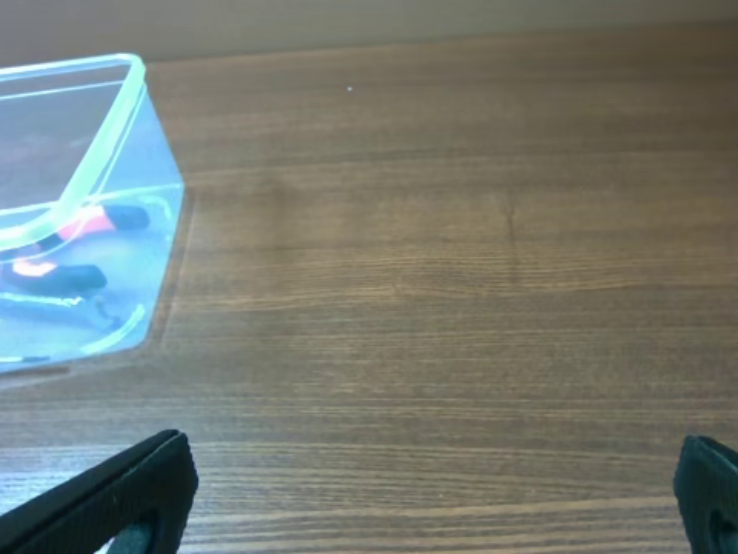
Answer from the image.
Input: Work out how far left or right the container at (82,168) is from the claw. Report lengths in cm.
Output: left 17.4 centimetres
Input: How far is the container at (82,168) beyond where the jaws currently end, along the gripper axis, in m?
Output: 0.169 metres
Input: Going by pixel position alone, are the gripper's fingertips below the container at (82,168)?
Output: yes
